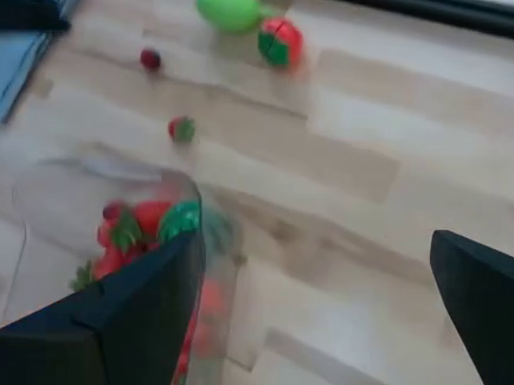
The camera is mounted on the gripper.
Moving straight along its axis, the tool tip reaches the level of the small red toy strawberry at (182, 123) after 0.284m.
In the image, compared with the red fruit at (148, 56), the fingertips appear lower.
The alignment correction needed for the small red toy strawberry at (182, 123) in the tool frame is 0.118m to the left and 0.026m down.
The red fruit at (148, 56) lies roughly 0.384m from the fingertips.
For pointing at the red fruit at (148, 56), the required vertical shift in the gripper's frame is up.
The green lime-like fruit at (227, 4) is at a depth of 0.381m.
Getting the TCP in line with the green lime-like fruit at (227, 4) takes 0.073m to the left and 0.085m up.
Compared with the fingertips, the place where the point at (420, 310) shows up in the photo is lower.
